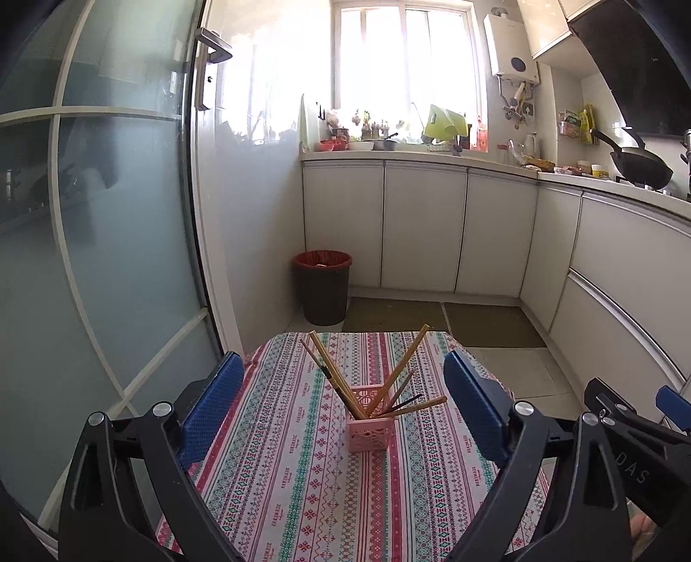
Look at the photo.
### I'd like the distance from the camera to the spot at pixel <257, 68>. Use inches.
~25.6 inches

### Work out which of the spot at pixel <504, 337> and the spot at pixel <374, 311> is closer to the camera.
the spot at pixel <504, 337>

### How distant is the spot at pixel <330, 238> from the spot at pixel <349, 289> in inches?
~11.8 inches

